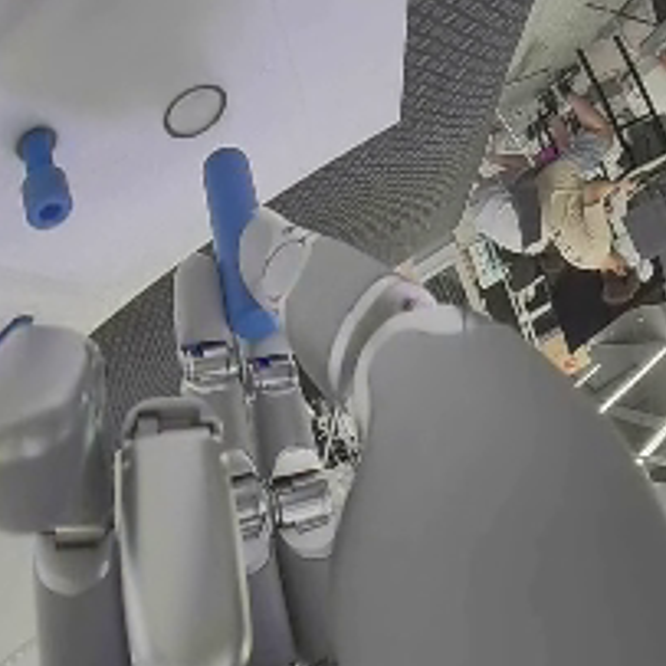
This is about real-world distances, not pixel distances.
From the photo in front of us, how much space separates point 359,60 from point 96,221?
0.113m

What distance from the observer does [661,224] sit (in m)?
2.147

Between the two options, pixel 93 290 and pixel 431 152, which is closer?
pixel 93 290

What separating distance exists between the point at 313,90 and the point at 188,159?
0.174 ft

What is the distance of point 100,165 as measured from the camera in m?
0.134

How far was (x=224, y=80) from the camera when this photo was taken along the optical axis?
0.137m

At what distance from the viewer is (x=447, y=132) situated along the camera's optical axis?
28.3 centimetres

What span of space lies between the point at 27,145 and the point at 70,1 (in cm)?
3.6

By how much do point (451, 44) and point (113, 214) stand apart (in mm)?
160

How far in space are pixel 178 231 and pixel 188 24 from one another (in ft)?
0.344

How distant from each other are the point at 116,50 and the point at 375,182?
8.86 inches

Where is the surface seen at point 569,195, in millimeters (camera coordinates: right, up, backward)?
(1088, 544, -1860)

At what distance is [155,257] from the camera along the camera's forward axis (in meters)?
0.214

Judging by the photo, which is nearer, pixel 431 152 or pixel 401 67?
pixel 401 67

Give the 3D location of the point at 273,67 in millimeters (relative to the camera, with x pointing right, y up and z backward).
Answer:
(-21, 74, -146)

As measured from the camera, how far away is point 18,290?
0.521ft

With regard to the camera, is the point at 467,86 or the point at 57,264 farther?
the point at 467,86

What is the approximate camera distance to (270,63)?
144mm

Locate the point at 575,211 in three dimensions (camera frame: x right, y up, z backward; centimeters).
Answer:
(111.6, 48.1, -185.0)

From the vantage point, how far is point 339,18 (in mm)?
139

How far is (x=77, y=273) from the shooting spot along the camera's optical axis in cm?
18.0
